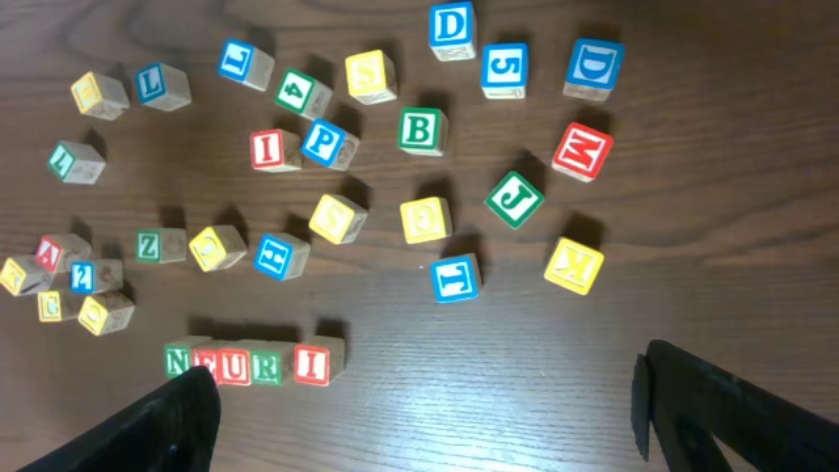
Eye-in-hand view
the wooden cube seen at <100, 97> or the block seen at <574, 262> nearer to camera Going with the block.
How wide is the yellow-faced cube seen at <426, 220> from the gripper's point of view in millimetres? I'd say 35 mm.
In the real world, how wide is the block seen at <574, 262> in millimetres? Around 31 mm across.
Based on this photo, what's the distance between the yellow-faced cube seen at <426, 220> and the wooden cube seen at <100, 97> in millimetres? ~335 mm
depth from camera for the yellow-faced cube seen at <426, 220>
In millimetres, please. Depth: 311 mm.
